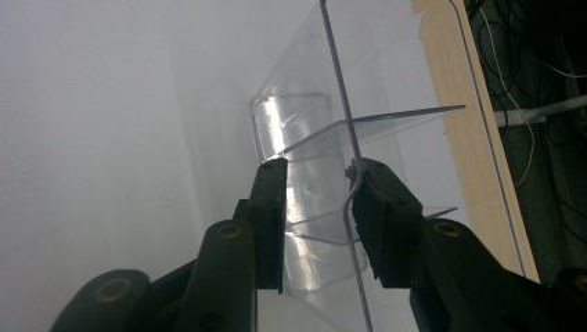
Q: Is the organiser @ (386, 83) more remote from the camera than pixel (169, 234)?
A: yes
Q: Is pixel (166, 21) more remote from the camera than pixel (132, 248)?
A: yes
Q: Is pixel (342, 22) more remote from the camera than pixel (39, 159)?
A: yes
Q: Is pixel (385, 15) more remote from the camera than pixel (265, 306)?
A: yes
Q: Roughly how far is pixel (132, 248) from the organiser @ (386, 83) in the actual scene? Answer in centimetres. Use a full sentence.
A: The real-world distance between pixel (132, 248) and the organiser @ (386, 83) is approximately 20.4 cm.
